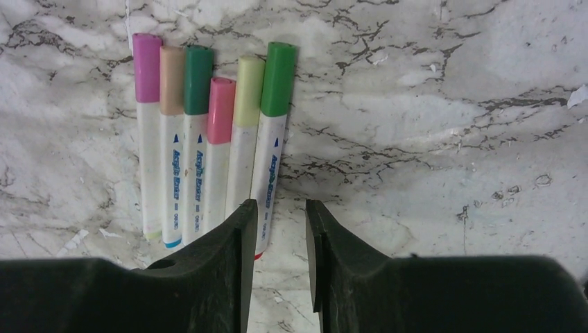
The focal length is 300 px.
closer to viewer the point at 436,51 vs the point at 216,272 - the point at 216,272
camera-to-point at 235,109 distance - 13.9 cm
the point at 235,109 → the point at 216,272 length - 8.7 cm
distance between the point at 481,240 and the point at 494,157 - 4.7 cm
camera range to the point at 538,61 - 11.3 cm
the point at 100,102/the point at 494,157 farther from lens - the point at 100,102
range to the point at 481,240 - 15.3 cm
point-to-point distance the point at 538,61–the point at 100,102 - 20.6 cm
